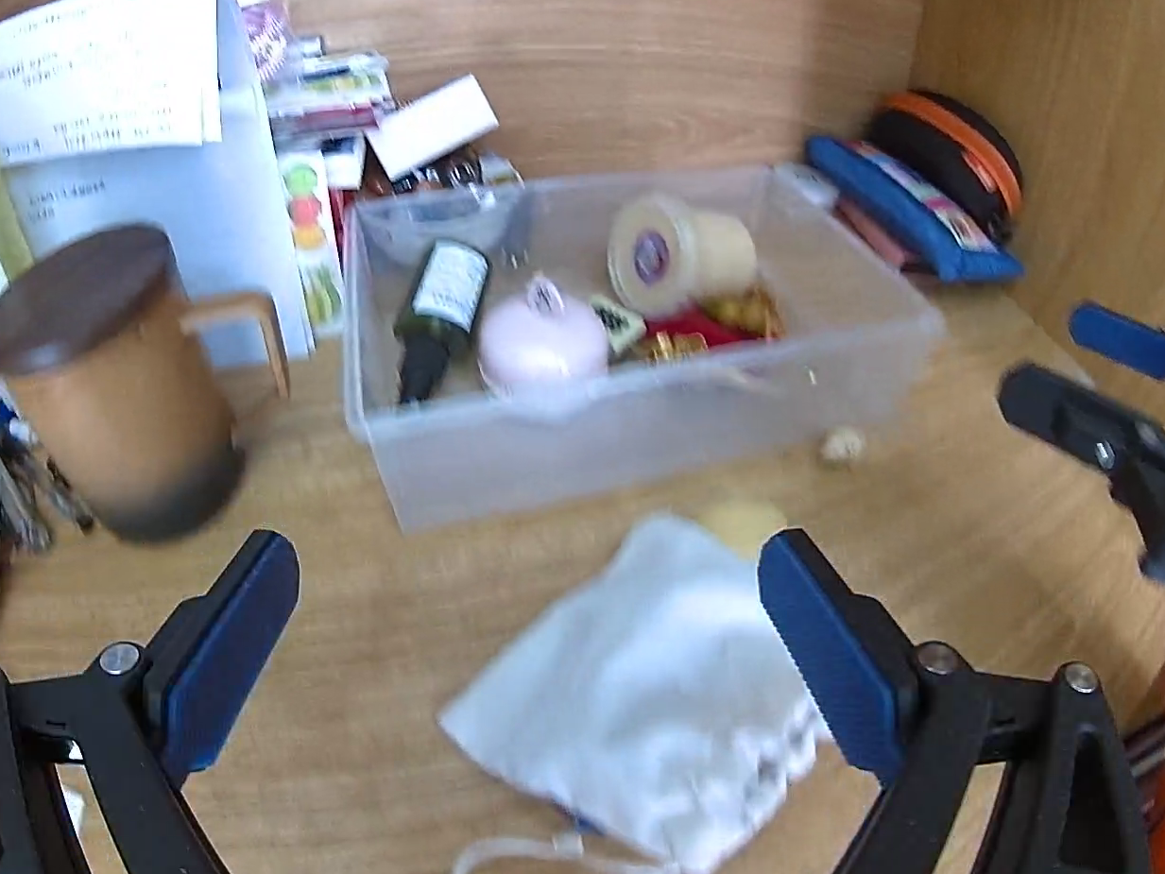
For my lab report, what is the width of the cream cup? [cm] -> Approximately 6.0 cm.
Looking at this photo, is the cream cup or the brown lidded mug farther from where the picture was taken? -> The cream cup is farther.
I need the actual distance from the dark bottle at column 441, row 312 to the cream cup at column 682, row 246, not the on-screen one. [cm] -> 12.4 cm or so.
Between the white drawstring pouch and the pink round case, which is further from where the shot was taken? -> Probably the pink round case.
